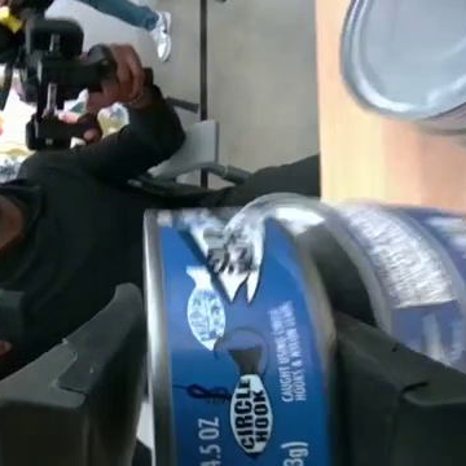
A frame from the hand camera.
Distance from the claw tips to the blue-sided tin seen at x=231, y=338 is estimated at 1.5 inches.
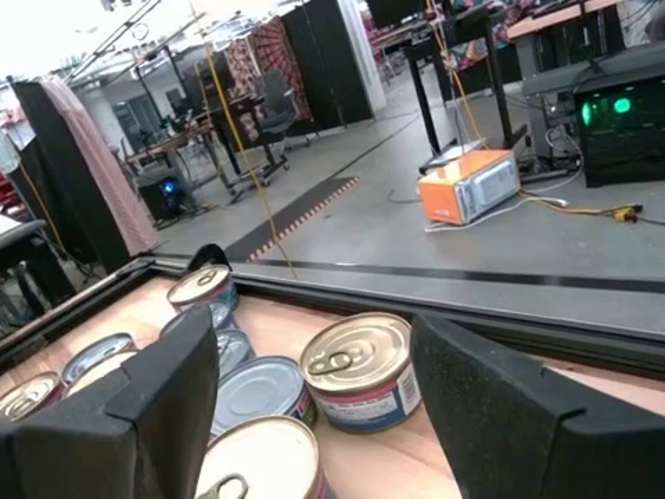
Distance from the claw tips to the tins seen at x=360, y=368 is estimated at 8.5 inches.
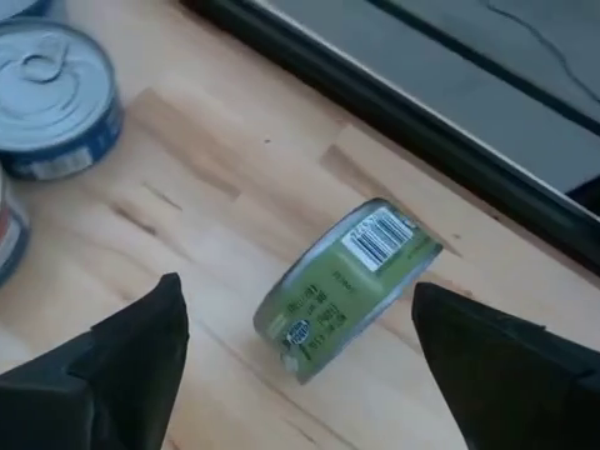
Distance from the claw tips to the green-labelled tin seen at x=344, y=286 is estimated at 1.5 inches.
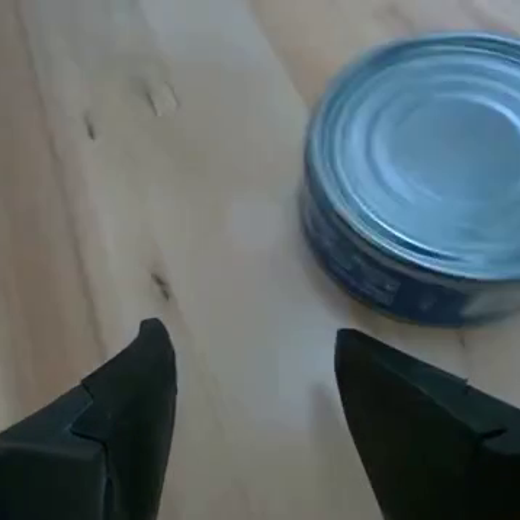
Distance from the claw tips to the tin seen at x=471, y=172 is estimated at 2.6 inches.
